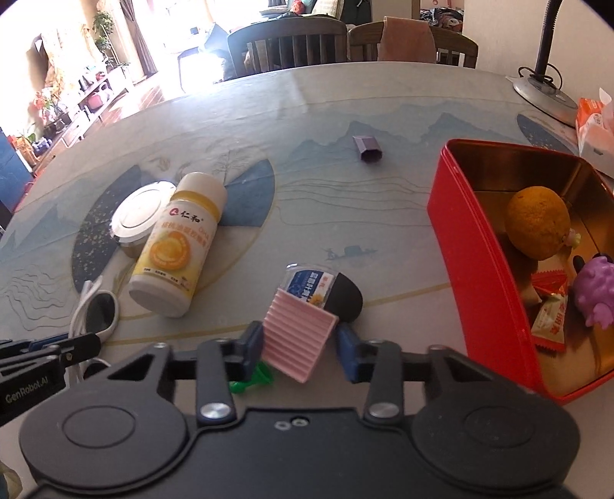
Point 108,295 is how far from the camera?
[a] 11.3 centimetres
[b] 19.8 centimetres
[b] 19.8 centimetres

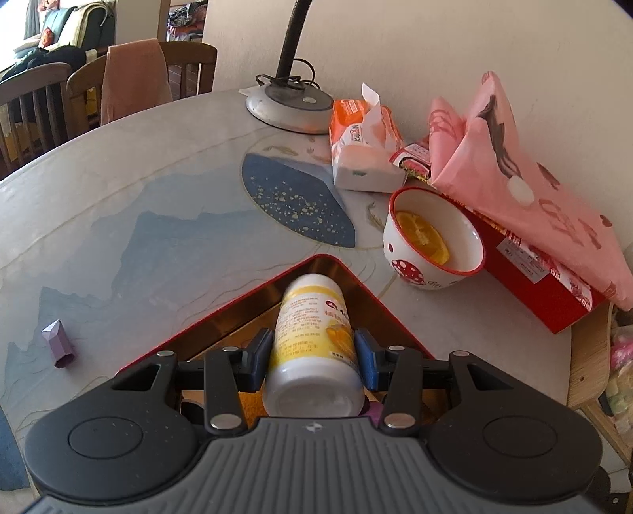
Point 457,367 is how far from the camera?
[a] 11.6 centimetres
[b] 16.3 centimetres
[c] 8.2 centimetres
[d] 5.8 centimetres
[c] 8.2 centimetres

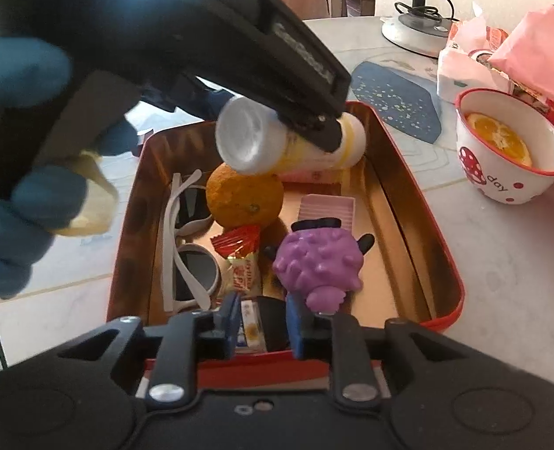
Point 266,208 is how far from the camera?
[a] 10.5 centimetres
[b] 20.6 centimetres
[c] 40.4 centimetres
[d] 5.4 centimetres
[b] 20.6 centimetres

